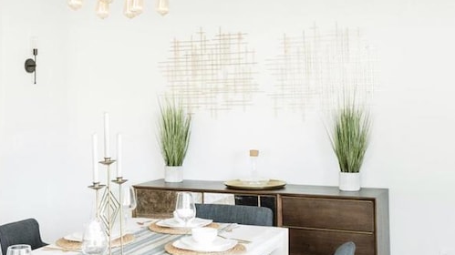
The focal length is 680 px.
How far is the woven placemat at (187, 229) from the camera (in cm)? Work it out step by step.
Endpoints: (148, 229), (216, 225)
True size ≈ 30.0 cm
Size in the image = sqrt((216 - 148)^2 + (229 - 225)^2) = 68 px
Depth = focal length * true size / size in the image = 680 * 30.0 / 68 = 300.0 cm
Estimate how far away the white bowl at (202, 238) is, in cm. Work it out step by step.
Endpoints: (191, 236), (217, 236)
True size ≈ 10.1 cm
Size in the image = 217 - 191 = 26 px
Depth = focal length * true size / size in the image = 680 * 10.1 / 26 = 264.2 cm
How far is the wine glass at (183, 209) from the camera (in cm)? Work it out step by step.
Endpoints: (184, 192), (184, 226)
True size ≈ 14.9 cm
Size in the image = 226 - 192 = 34 px
Depth = focal length * true size / size in the image = 680 * 14.9 / 34 = 298.0 cm
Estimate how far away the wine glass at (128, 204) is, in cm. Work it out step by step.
Endpoints: (128, 185), (130, 218)
True size ≈ 12.3 cm
Size in the image = sqrt((130 - 128)^2 + (218 - 185)^2) = 33 px
Depth = focal length * true size / size in the image = 680 * 12.3 / 33 = 253.5 cm
